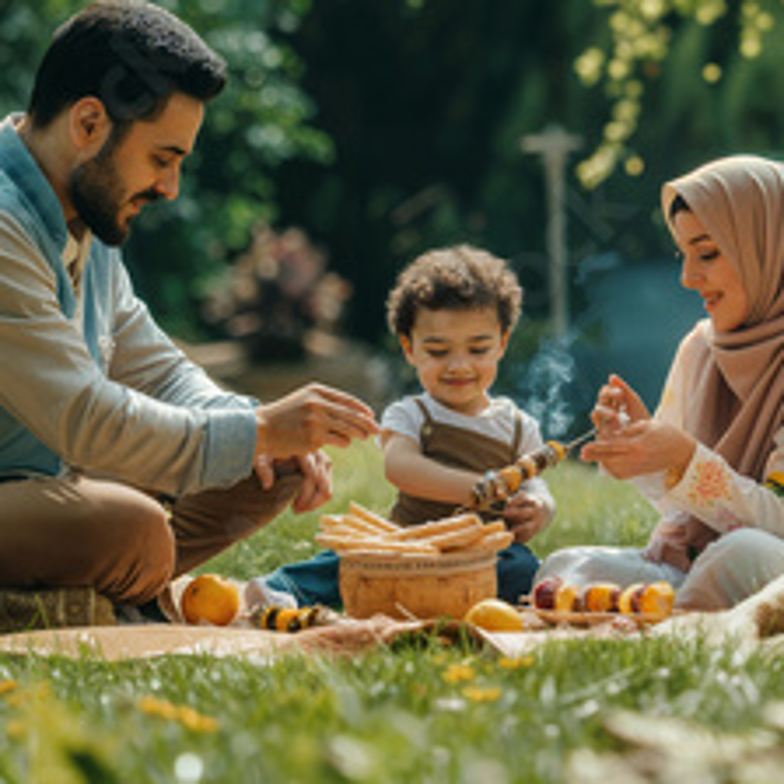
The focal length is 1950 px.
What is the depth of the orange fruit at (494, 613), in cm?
423.4
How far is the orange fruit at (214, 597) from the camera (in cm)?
471.1
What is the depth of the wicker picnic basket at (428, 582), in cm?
440.2
